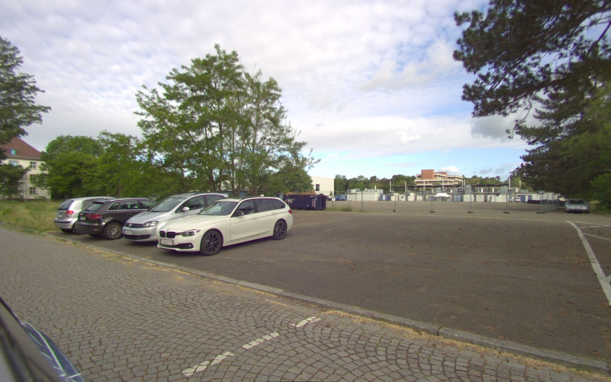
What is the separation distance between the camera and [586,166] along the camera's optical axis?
35.1 metres

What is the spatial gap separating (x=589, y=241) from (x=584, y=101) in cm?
558

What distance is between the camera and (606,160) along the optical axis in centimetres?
3117

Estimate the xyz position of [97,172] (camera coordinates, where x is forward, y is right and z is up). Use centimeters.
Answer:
(5955, -3804, 322)

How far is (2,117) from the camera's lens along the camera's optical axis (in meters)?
56.4

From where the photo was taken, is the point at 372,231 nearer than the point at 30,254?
No

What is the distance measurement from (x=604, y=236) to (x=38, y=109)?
7988 cm

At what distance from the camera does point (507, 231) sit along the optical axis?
11397mm

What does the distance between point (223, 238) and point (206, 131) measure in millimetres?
13709

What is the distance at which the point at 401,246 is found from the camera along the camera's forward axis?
8953mm

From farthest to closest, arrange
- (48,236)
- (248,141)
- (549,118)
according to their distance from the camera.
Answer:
1. (549,118)
2. (248,141)
3. (48,236)

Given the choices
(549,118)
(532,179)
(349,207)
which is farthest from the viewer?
(549,118)

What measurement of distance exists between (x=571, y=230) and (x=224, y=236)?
12490 millimetres

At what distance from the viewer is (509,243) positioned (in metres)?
9.14

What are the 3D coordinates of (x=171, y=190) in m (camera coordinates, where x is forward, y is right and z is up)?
(18.03, -7.34, -0.05)

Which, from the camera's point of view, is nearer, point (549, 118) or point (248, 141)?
point (248, 141)

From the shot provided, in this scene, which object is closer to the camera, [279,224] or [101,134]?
[279,224]

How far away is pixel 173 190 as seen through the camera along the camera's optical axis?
17.9 meters

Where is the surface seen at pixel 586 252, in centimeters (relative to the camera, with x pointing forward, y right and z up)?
(770, 694, -148)

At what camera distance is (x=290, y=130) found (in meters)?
23.8

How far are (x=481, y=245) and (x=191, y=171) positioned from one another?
1566 centimetres

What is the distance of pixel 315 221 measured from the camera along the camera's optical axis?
1662 cm

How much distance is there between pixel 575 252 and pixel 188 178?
16612 millimetres
